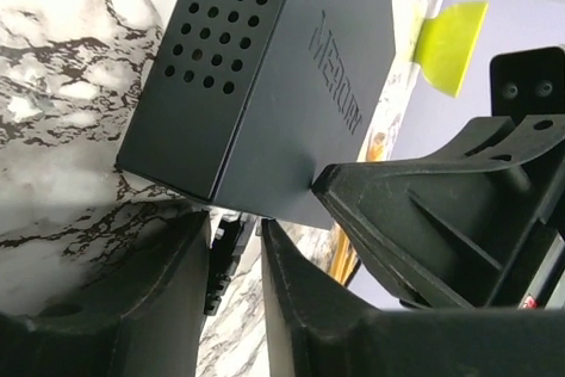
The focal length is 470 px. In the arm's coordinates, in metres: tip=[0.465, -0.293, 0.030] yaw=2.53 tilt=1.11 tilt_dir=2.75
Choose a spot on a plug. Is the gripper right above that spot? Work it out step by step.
Plug: pixel (225, 263)
Going straight down, the gripper lands at: (226, 229)
Offset right in the picture ~ -0.008 m
Offset up in the picture ~ -0.006 m
Picture right, in the arm's axes = (cos(yaw), sin(yaw)) = (cos(2.53), sin(2.53)) = (-0.819, 0.574)
Picture up, in the arm's axes = (-sin(yaw), cos(yaw)) = (-0.574, -0.819)
Move = offset right * picture right + offset up * picture up = -0.008 * (-0.819, 0.574) + (-0.006) * (-0.574, -0.819) = (0.010, 0.000) m
Goal = tip + move = (0.465, -0.293) + (0.010, 0.000) = (0.475, -0.293) m
Length of the move = sqrt(0.010**2 + 0.000**2) = 0.010 m
Lined up (within 0.02 m)? 0.010 < 0.02, so yes
